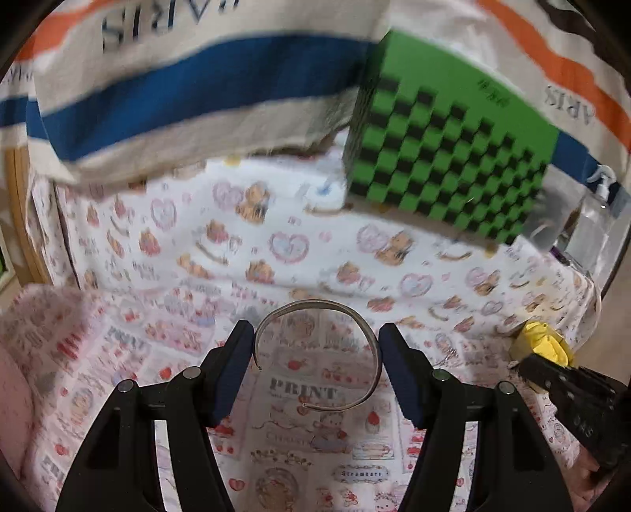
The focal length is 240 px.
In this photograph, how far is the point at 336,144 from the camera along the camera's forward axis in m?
0.263

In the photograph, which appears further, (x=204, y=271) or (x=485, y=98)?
(x=204, y=271)

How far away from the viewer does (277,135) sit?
0.194 m

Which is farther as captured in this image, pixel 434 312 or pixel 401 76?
pixel 434 312

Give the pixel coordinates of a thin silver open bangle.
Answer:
[315, 303]

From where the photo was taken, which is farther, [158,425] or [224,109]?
[224,109]

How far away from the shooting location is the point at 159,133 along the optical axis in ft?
0.487

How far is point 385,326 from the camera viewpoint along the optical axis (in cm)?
11.1

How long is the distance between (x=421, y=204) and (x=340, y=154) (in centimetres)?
14.2

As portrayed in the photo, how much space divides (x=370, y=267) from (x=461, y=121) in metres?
0.153

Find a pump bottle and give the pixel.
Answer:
(599, 220)

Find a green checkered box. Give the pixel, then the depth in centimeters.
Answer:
(445, 157), 14.5 centimeters

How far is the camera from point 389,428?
0.520 feet

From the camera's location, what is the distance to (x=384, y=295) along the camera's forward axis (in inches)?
9.59

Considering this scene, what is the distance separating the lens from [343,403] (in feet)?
0.568

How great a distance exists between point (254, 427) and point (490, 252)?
0.895ft

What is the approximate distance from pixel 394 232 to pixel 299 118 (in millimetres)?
134

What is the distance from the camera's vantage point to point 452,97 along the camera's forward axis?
0.385ft

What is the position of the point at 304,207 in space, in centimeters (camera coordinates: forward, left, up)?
(19.9, 0.8, 4.6)

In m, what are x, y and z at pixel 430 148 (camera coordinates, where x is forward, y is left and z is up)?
(0.143, -0.082, 0.081)
